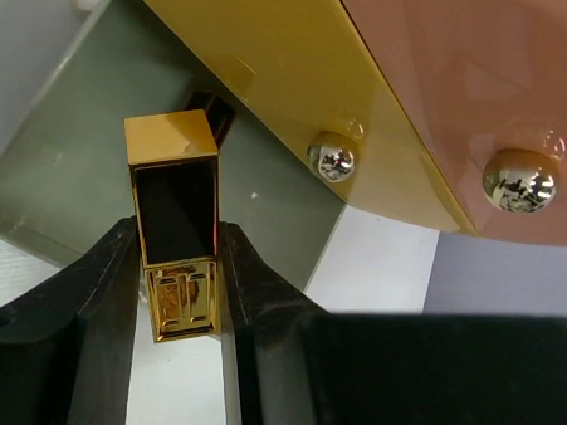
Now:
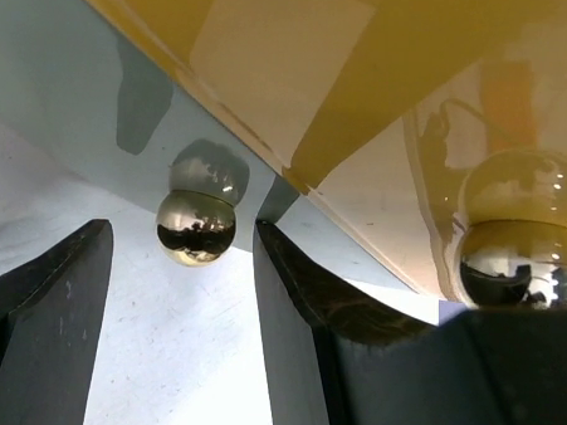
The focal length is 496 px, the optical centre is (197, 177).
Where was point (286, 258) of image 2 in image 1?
on the gripper
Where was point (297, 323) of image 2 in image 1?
on the gripper
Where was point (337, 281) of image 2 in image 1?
on the gripper
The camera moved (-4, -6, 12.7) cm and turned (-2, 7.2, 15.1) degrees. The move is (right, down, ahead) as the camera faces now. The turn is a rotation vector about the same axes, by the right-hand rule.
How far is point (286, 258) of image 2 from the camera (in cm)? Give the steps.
Match in image 1: it moves with the camera, so can't triangulate
Estimated depth ≈ 10.9 cm
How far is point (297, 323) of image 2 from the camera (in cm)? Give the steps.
Match in image 1: it moves with the camera, so can't triangulate
Estimated depth ≈ 8.2 cm
